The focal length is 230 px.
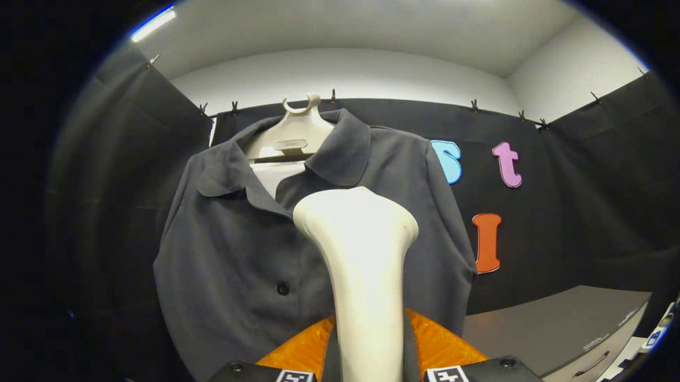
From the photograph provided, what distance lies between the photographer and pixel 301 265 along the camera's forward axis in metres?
0.247

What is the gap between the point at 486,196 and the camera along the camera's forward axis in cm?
94.9

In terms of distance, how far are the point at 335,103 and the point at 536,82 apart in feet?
7.374

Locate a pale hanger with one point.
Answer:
[296, 135]

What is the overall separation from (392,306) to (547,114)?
255.0 centimetres

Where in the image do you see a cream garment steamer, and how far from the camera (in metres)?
(364,294), 0.106 metres

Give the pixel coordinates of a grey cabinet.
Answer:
[568,336]

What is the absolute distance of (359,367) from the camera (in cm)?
7.5

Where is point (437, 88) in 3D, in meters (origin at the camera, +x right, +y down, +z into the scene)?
(0.875, -1.180, 1.849)

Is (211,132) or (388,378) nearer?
(388,378)

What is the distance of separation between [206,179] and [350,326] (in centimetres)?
30.6

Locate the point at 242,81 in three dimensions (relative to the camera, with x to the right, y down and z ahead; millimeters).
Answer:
(-1008, -1278, 1873)

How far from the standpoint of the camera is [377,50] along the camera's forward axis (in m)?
2.065

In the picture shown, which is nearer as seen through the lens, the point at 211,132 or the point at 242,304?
the point at 242,304

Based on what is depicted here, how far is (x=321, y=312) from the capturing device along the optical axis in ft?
0.733

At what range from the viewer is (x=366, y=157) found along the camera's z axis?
0.991ft

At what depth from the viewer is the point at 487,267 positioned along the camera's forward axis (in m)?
0.853

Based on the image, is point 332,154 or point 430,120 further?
point 430,120

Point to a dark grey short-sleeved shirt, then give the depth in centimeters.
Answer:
(235, 260), 25.3 centimeters

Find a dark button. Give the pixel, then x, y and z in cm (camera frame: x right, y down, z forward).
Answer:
(284, 288), at (-6.9, 12.6, 23.6)

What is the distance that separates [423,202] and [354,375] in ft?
0.792

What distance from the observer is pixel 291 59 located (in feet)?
6.515
